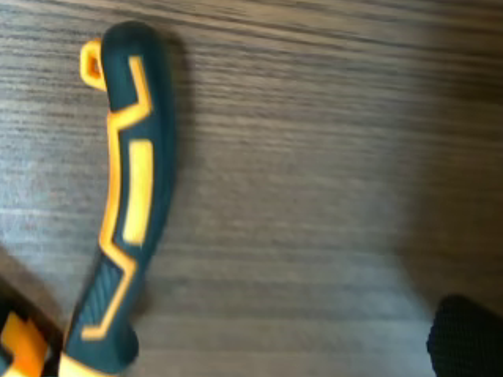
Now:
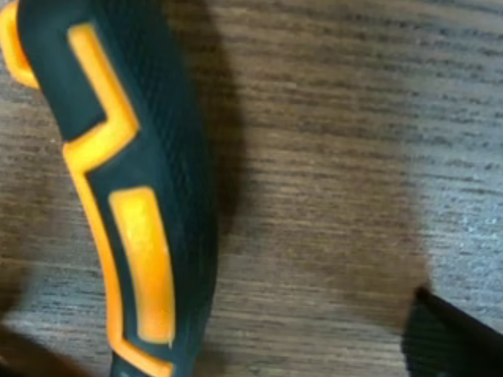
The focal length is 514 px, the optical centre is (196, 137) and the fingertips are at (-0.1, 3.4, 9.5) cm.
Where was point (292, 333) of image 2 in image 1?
[197, 258]
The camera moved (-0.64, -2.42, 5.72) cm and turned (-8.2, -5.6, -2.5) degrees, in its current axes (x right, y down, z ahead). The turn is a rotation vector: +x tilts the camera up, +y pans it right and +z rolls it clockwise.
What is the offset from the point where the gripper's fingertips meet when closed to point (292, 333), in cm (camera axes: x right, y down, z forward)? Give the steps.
In image 1: (197, 258)
Lens distortion: small
With the camera's turn undone = (197, 258) rotated by (8.2, 5.6, 2.5) degrees = (243, 184)
Shift in y = 184 − 333 = -149 px
Pixels from centre = 184 − 137 = 47 px
Depth = (focal length × move down − pixels from centre × move ahead) / shift = (514 × (-2.42) − 47 × 5.72) / (-149) = (-1243.88 − 268.84) / (-149) = -1512.72 / (-149) = 10.2 cm
Right of the camera = (x − centre x) × depth / focal length = (292 − 196) × 10.2 / 514 = 1.9 cm
Down from the camera = (y − centre y) × depth / focal length = (333 − 137) × 10.2 / 514 = 3.9 cm
Offset = (right, down, depth) − fingertips = (1.9, 3.9, 10.2) − (-0.1, 3.4, 9.5) = (2.0, 0.5, 0.7) cm
Between the fingers? maybe
